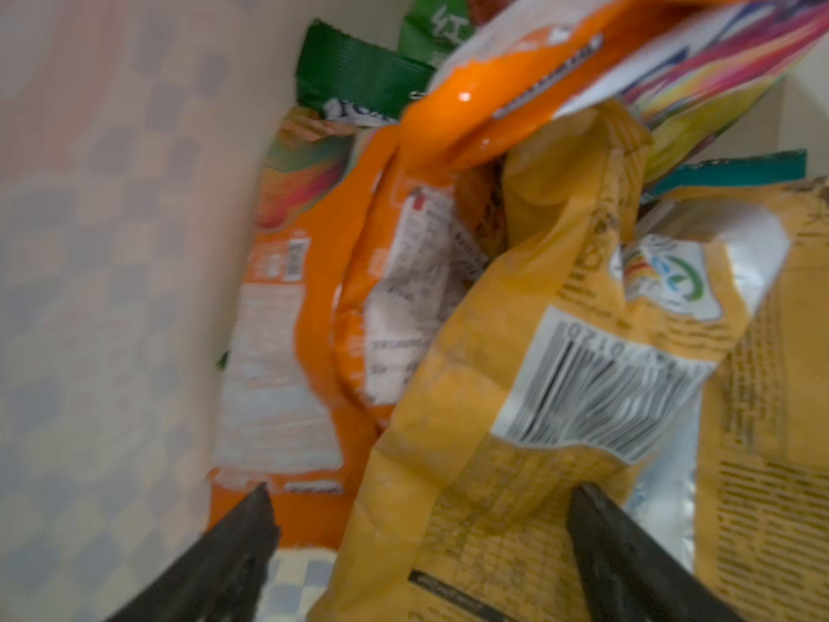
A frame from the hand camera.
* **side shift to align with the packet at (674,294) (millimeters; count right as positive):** 56
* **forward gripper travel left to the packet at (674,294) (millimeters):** 9
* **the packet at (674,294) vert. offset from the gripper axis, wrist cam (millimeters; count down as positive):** -56
